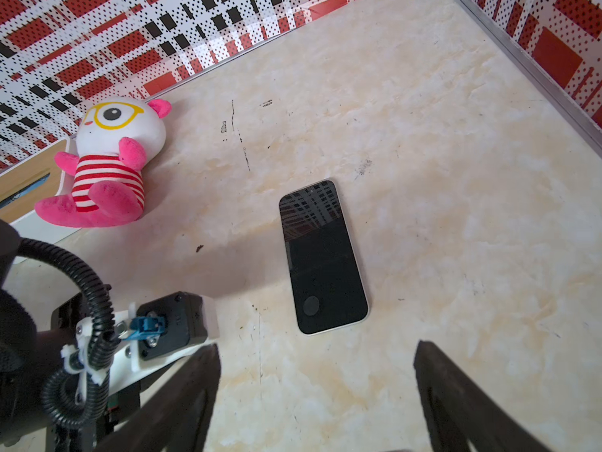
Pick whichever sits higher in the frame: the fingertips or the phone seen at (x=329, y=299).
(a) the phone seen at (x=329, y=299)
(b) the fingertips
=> a
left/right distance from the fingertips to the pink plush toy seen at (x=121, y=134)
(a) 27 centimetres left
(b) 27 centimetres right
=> a
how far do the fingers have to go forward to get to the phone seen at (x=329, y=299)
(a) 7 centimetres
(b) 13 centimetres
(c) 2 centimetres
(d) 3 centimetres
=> b
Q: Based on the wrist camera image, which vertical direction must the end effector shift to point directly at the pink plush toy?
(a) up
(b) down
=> a
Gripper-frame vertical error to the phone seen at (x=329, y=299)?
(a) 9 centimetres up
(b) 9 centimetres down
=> b
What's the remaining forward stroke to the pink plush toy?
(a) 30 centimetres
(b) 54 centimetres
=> a
